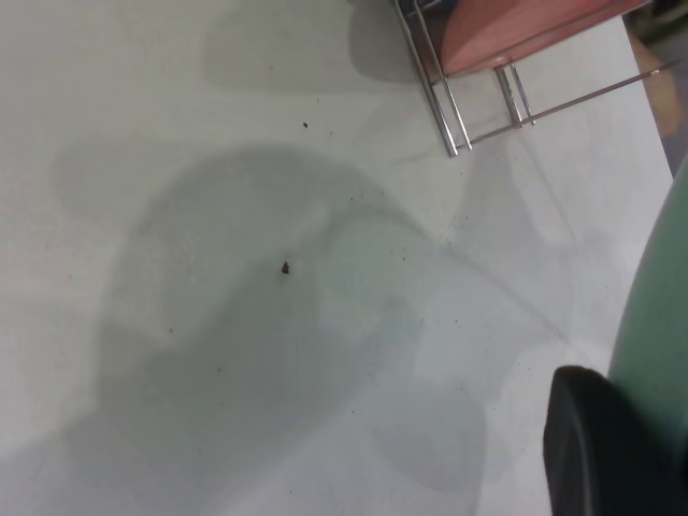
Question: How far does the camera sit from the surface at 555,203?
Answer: About 43.6 centimetres.

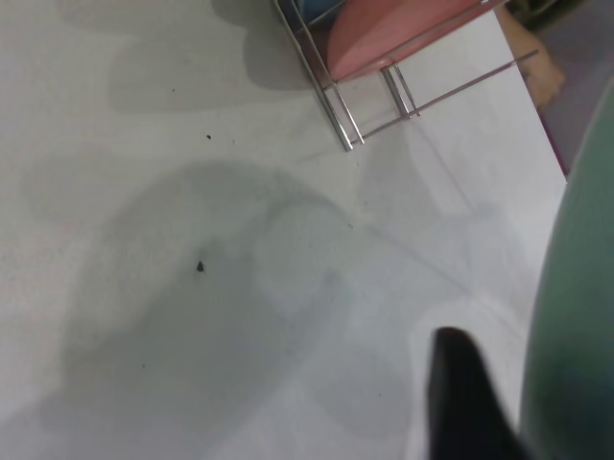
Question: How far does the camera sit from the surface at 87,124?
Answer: About 22.5 centimetres.

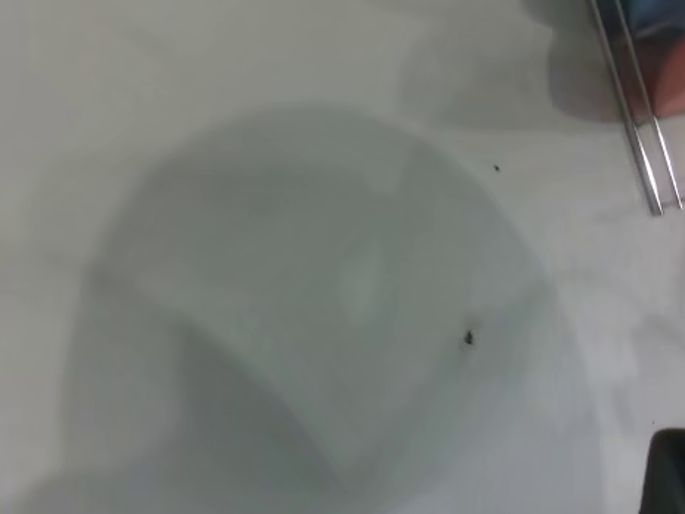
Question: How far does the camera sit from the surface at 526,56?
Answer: About 33.1 centimetres.

